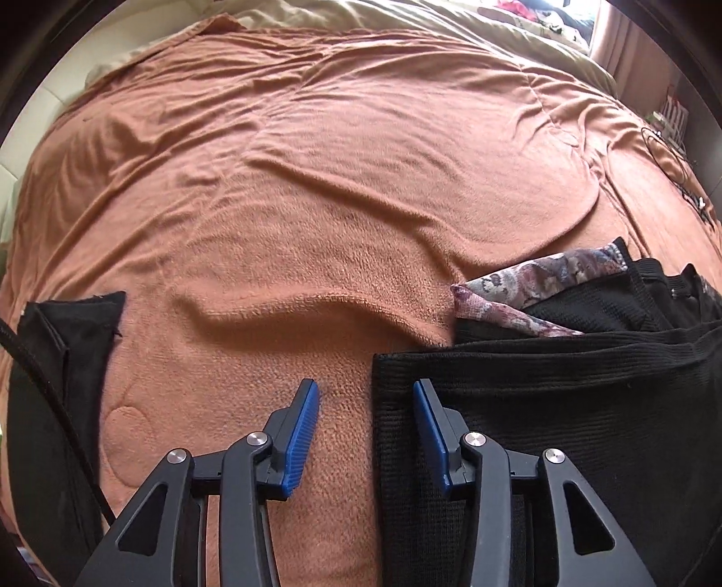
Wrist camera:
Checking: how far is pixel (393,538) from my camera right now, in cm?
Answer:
8.5 cm
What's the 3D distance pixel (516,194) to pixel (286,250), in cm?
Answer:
17.8 cm
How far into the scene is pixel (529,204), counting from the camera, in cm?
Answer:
17.5 cm
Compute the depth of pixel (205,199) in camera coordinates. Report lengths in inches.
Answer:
7.2 in
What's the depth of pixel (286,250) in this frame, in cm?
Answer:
15.4 cm
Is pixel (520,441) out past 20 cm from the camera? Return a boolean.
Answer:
false
